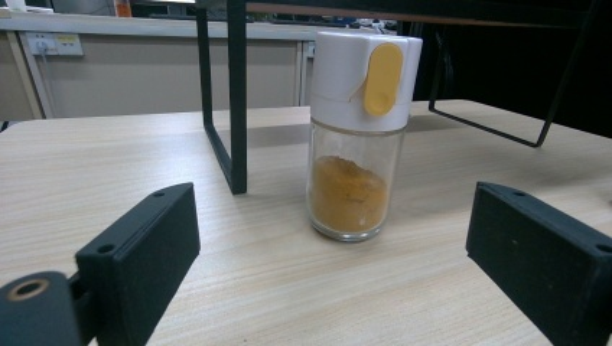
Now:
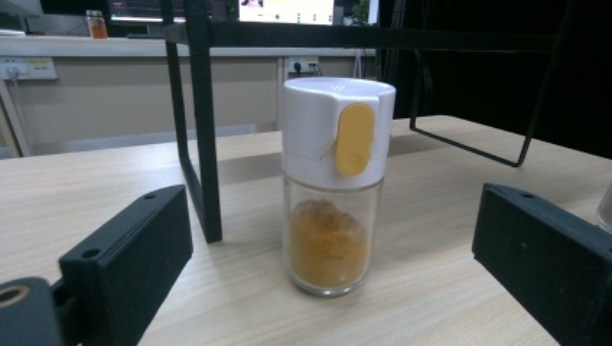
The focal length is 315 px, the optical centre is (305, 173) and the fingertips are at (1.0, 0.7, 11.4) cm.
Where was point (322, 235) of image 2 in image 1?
[345, 178]
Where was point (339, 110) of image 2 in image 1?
[370, 49]
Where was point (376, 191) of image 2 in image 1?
[398, 138]
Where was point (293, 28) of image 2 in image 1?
out of view
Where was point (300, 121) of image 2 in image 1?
[332, 64]
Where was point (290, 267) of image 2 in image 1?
[312, 213]
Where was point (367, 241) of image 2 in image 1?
[387, 188]
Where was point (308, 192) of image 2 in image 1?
[334, 136]
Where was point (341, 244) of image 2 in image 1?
[362, 188]
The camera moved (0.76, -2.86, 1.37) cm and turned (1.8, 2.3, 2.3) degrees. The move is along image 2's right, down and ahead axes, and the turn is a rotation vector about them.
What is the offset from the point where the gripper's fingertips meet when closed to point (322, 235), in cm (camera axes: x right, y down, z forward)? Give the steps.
Match in image 1: (345, 178)
Lens distortion: small
Without the rotation = (345, 178) rotated by (-1.8, -2.3, -2.3) degrees = (333, 187)
Disparity in y = 187 − 235 = -48 px
Pixels from centre = 187 − 173 = 14 px
Depth = (focal length × move down − pixels from centre × move ahead) ÷ disparity = (315 × (-2.86) − 14 × 1.37) ÷ (-48) = (-900.9 − 19.18) ÷ (-48) = -920.08 ÷ (-48) = 19.2 cm
Right of the camera = (x − centre x) × depth ÷ focal length = (322 − 305) × 19.2 ÷ 315 = 1.0 cm
Down from the camera = (y − centre y) × depth ÷ focal length = (235 − 173) × 19.2 ÷ 315 = 3.8 cm
Offset = (right, down, depth) − fingertips = (1.0, 3.8, 19.2) − (1.0, 0.7, 11.4) = (0.0, 3.1, 7.8) cm
Between the fingers? no
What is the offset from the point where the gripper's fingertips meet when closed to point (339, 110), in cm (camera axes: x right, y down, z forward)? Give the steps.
Match in image 1: (370, 49)
Lens distortion: small
Without the rotation = (370, 49) rotated by (-1.8, -2.3, -2.3) degrees = (352, 59)
Disparity in y = 59 − 110 = -51 px
Pixels from centre = 59 − 173 = -114 px
Depth = (focal length × move down − pixels from centre × move ahead) ÷ disparity = (315 × (-2.86) − (-114) × 1.37) ÷ (-51) = (-900.9 − (-156.18)) ÷ (-51) = -744.72 ÷ (-51) = 14.6 cm
Right of the camera = (x − centre x) × depth ÷ focal length = (339 − 305) × 14.6 ÷ 315 = 1.6 cm
Down from the camera = (y − centre y) × depth ÷ focal length = (110 − 173) × 14.6 ÷ 315 = -2.9 cm
Offset = (right, down, depth) − fingertips = (1.6, -2.9, 14.6) − (1.0, 0.7, 11.4) = (0.6, -3.6, 3.2) cm
Between the fingers? no
